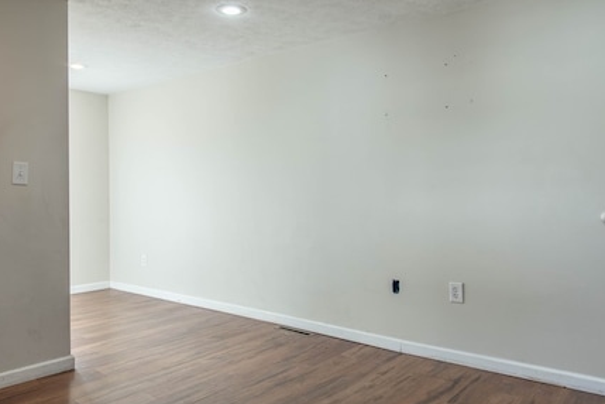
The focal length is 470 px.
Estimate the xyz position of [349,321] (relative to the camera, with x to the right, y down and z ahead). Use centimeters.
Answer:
(32, 85, 337)

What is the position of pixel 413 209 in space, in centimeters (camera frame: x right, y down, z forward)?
(71, 5, 308)

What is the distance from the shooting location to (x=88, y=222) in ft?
15.9

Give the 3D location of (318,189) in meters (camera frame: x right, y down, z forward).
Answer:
(0.11, -0.09, 3.52)

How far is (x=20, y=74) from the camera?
2.40 meters

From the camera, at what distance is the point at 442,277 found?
9.79 ft

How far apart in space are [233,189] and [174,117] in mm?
1041

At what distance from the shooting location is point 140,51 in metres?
3.49

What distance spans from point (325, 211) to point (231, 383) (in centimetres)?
145

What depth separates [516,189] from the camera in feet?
9.00

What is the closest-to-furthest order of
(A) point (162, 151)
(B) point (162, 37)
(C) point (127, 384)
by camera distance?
(C) point (127, 384), (B) point (162, 37), (A) point (162, 151)

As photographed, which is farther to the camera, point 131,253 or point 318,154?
point 131,253

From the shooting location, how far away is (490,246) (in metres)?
2.82

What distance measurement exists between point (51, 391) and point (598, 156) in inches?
120

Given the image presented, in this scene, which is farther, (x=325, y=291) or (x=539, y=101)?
(x=325, y=291)

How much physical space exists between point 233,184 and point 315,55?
1.27 metres

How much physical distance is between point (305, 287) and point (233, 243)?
80 cm

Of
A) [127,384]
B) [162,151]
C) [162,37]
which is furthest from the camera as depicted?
[162,151]

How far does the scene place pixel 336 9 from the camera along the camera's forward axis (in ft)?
9.38

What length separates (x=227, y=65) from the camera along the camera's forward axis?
3983 millimetres

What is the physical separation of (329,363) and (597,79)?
212cm

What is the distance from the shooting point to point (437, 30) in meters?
3.00

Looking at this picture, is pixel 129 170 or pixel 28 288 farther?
pixel 129 170
